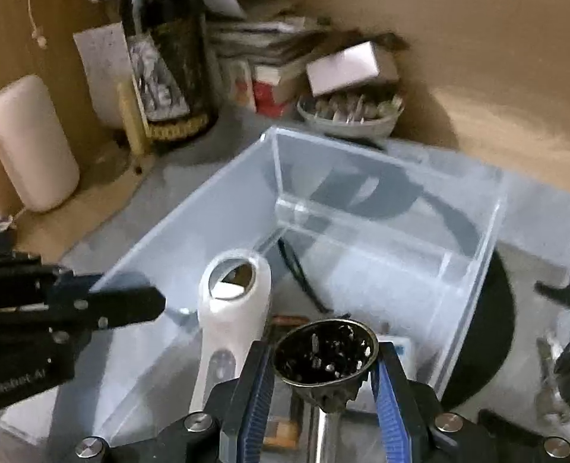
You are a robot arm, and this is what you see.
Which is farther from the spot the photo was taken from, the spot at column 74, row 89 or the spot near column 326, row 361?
The spot at column 74, row 89
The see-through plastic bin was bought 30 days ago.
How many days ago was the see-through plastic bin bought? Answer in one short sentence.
The bin was bought 30 days ago.
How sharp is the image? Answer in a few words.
Rather soft, with smeared detail.
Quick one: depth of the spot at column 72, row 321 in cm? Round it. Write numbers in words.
Thirteen centimetres
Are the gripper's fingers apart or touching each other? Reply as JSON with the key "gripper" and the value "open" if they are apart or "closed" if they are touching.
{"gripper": "open"}
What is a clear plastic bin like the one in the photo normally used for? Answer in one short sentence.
It is normally used for storing or carrying things.
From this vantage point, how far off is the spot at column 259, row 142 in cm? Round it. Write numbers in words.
Twenty-four centimetres
